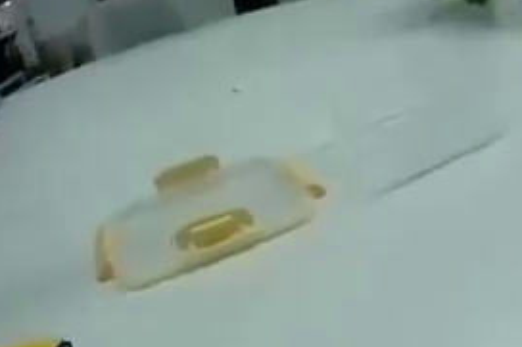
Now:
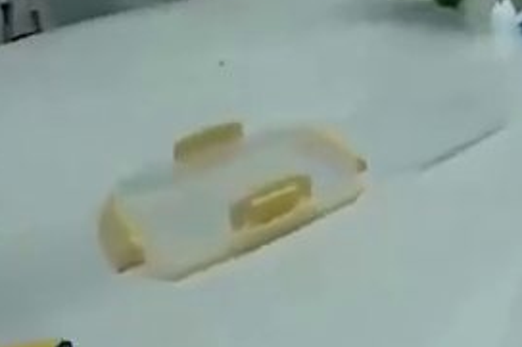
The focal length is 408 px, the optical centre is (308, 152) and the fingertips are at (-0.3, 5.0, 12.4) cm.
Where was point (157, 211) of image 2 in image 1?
[135, 235]
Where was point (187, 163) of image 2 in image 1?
[169, 193]
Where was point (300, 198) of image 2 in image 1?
[240, 226]
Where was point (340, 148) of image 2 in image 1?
[297, 178]
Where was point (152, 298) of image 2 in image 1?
[120, 305]
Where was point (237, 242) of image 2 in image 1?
[188, 260]
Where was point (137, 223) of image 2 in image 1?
[113, 246]
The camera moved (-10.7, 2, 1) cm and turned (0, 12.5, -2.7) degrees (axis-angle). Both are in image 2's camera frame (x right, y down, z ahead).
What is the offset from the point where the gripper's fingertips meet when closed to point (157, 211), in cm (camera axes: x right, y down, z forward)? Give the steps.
Match in image 1: (135, 235)
Lens distortion: significant, but it mostly cancels in the depth
Without the rotation = (135, 235) rotated by (0, -12.5, 2.7) degrees = (13, 234)
Parallax in x = 13 − 157 = -144 px
Pixels from centre = 13 − 308 = -295 px
Depth = (focal length × move right − pixels from centre × move ahead) ÷ parallax = (408 × (-10.7) − (-295) × 1) ÷ (-144) = (-4365.6 − (-295)) ÷ (-144) = -4070.6 ÷ (-144) = 28.3 cm
Right of the camera ≈ -11.1 cm
Down from the camera ≈ 4.3 cm
Offset = (right, down, depth) − fingertips = (-11.1, 4.3, 28.3) − (-0.3, 5.0, 12.4) = (-10.8, -0.7, 15.9) cm
Between the fingers? no
